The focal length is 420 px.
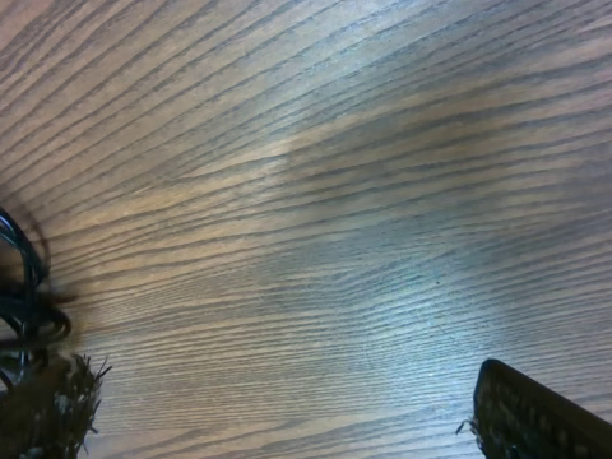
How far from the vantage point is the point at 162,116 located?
20.2cm

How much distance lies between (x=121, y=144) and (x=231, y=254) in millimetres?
81

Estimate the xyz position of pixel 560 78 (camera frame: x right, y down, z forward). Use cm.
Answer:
(9.7, -5.8, 16.0)

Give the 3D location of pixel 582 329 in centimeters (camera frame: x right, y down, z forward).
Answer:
(12.8, 4.6, 19.5)

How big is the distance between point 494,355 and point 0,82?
0.296 metres

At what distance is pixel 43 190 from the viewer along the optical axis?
0.775 feet

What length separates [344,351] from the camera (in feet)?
0.755

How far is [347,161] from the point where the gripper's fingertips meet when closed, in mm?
118

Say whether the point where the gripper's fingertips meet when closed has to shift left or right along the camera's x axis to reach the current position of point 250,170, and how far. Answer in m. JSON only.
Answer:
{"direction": "left", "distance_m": 0.024}

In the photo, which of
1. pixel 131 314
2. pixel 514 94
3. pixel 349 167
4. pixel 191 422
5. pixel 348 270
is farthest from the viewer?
pixel 191 422

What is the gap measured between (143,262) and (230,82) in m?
0.117

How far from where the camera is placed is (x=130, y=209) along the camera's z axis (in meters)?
0.227

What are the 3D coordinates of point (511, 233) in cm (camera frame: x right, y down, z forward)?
(9.1, 0.2, 18.6)

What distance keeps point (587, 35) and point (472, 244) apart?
9.1 cm

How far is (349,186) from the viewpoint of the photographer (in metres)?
0.194

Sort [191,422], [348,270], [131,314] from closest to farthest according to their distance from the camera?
[348,270] < [131,314] < [191,422]

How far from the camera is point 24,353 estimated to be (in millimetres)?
253

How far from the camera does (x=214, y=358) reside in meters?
0.254

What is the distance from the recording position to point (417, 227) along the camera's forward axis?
7.65 inches

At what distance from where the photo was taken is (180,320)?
24.9cm

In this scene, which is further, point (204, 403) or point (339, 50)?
point (204, 403)

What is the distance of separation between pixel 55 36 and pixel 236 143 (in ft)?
0.348

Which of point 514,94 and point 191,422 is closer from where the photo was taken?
point 514,94

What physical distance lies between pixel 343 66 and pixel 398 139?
3.9cm

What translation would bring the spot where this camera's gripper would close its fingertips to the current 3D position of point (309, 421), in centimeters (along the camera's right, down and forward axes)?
(0.5, 8.4, 16.1)

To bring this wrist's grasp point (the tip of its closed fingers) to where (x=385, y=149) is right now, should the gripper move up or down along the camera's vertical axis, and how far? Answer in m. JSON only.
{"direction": "up", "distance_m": 0.070}

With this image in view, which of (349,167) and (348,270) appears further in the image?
(348,270)
